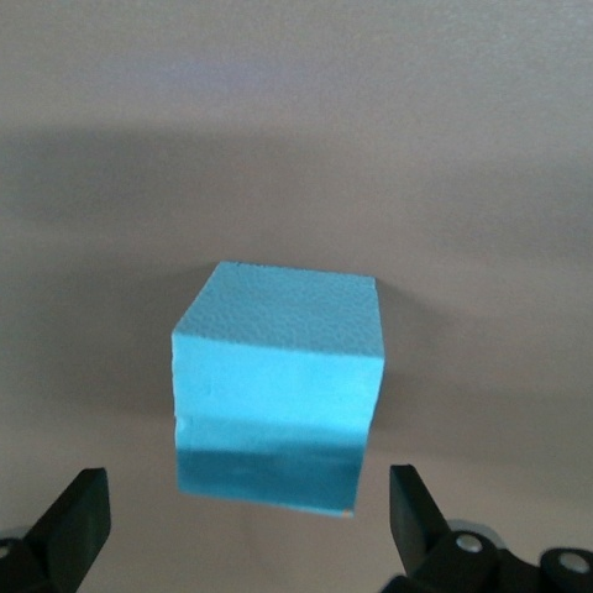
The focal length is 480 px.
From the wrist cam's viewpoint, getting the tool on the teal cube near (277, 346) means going up.
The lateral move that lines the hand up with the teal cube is 0.9 cm right.
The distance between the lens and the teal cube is 12.5 cm.
